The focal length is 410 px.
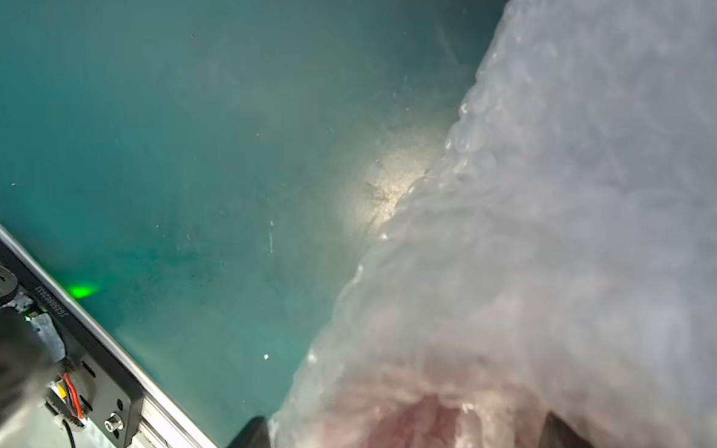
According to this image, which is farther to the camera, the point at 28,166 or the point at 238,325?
the point at 28,166

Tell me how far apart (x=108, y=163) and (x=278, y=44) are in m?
0.138

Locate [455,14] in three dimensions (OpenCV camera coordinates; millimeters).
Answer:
(31, -61, 125)

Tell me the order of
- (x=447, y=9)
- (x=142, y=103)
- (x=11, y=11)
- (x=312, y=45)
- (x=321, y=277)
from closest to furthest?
(x=447, y=9)
(x=312, y=45)
(x=321, y=277)
(x=142, y=103)
(x=11, y=11)

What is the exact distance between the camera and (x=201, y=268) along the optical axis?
0.226 metres

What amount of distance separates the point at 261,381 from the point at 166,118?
13.5 centimetres

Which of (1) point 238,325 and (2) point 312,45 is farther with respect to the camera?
(1) point 238,325

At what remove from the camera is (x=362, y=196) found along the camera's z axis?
160 millimetres

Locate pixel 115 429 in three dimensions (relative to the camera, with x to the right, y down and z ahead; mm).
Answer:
(-176, 141, 317)

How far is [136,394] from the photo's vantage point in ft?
0.975

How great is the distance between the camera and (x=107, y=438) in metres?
0.329

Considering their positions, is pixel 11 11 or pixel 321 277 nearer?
pixel 321 277

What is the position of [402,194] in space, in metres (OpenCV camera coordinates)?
(0.017, -0.010, 0.151)

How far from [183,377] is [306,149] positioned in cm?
17.7

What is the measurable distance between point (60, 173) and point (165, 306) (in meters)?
0.103

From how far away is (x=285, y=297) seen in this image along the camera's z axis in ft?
0.654

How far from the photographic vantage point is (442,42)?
0.423ft

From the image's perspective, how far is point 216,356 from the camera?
24.2 cm

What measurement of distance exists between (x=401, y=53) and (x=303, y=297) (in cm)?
10.9

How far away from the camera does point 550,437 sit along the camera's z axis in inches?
3.40

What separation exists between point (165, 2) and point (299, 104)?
78mm

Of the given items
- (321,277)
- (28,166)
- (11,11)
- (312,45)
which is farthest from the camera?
(28,166)

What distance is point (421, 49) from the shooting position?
0.133 meters
